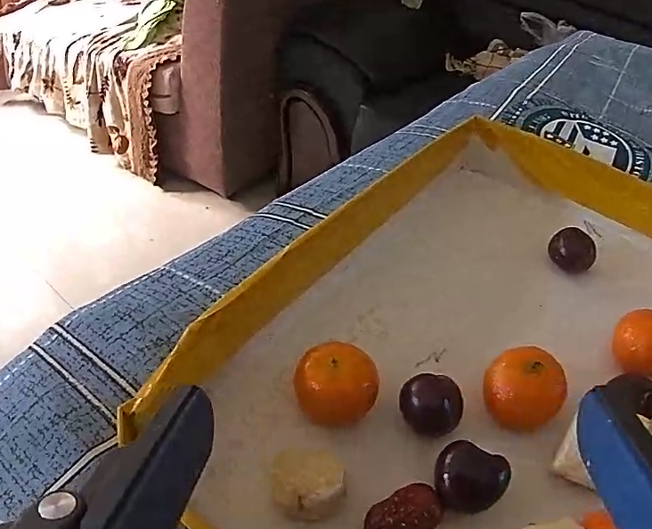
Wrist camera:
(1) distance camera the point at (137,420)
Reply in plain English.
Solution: From the viewpoint of this photo, the point at (137,420) is 0.2 m away.
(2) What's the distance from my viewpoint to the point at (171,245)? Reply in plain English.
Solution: Along the camera's viewing axis, the point at (171,245) is 1.5 m out.
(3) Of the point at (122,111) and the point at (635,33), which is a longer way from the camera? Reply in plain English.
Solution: When the point at (122,111) and the point at (635,33) are compared by camera distance, the farther is the point at (122,111).
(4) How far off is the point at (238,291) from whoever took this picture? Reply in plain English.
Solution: The point at (238,291) is at a depth of 0.2 m.
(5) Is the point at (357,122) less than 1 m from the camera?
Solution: no
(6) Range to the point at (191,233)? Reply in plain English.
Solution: The distance between the camera and the point at (191,233) comes out to 1.5 m.
